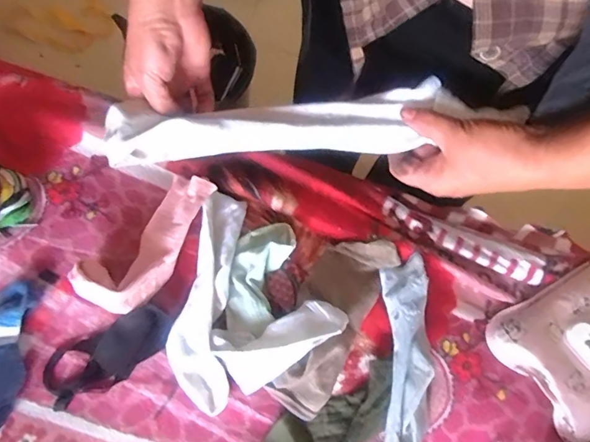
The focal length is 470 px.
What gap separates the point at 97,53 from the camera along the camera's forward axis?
119.9 centimetres

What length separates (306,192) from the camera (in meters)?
0.600

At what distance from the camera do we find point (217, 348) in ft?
1.626

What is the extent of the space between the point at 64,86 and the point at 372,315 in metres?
0.507

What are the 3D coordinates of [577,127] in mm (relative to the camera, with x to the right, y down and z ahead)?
(180, -60, 299)

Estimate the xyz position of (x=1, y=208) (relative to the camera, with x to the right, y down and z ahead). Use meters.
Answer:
(-0.326, -0.013, 0.521)

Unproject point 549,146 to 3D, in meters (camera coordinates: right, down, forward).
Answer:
(0.166, -0.049, 0.307)

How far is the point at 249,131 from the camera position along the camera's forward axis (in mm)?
389

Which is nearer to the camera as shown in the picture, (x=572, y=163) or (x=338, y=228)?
(x=572, y=163)

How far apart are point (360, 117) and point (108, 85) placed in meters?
1.030

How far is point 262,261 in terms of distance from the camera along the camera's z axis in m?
0.539

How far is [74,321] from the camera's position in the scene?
0.527 metres

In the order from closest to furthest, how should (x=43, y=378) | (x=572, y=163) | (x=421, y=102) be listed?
(x=572, y=163)
(x=421, y=102)
(x=43, y=378)

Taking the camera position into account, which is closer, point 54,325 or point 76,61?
point 54,325

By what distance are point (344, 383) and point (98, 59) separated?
1.055 meters

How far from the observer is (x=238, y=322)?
52.5 centimetres

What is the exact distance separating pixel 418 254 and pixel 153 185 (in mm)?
339

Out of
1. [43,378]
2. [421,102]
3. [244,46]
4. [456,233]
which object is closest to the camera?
[421,102]

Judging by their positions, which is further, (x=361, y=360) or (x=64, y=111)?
(x=64, y=111)

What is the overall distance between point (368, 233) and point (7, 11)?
1146mm

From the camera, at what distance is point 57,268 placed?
53.7cm

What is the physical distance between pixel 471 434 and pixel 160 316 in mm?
382

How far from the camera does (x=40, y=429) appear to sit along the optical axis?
20.02 inches
